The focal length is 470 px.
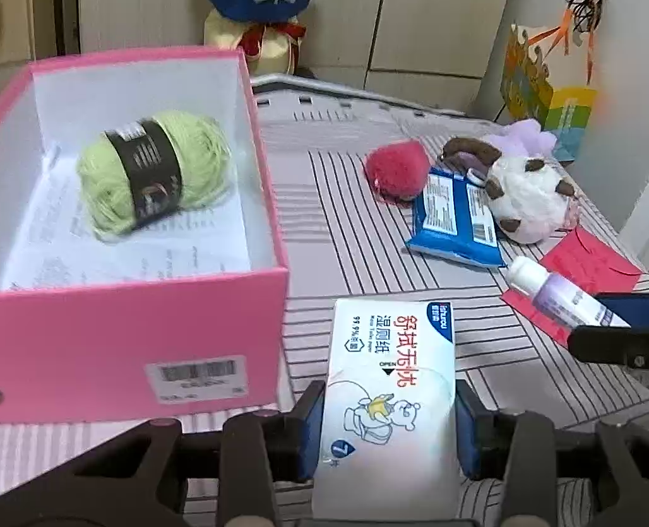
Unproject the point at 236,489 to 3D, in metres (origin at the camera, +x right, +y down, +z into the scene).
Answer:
(-0.016, 0.038, 0.072)

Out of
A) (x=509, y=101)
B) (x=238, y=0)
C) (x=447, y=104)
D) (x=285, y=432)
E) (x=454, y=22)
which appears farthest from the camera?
(x=447, y=104)

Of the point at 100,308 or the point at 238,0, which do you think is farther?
the point at 238,0

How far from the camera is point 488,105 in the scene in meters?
1.215

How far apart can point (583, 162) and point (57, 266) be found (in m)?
0.936

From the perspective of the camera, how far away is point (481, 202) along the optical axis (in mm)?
420

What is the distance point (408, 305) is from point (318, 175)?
311 mm

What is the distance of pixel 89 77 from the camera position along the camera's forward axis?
14.37 inches

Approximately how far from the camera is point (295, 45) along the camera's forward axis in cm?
85.2

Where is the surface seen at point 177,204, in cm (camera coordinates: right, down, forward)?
(-11.8, -4.7, 36.2)

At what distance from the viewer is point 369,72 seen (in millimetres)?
1138

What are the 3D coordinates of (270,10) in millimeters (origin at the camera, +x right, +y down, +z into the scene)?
(-107, -448, 750)

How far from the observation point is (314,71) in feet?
3.610

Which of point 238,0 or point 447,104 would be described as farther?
point 447,104

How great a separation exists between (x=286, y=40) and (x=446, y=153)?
1.745ft

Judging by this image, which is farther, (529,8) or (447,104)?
(447,104)

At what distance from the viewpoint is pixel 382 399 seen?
0.132m

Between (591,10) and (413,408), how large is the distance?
3.191ft

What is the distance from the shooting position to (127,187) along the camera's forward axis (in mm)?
318

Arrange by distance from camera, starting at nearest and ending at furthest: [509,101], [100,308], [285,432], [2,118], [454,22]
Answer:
1. [285,432]
2. [100,308]
3. [2,118]
4. [509,101]
5. [454,22]

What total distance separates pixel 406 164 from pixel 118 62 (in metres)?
0.278

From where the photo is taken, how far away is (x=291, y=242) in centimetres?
37.5

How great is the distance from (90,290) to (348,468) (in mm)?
120
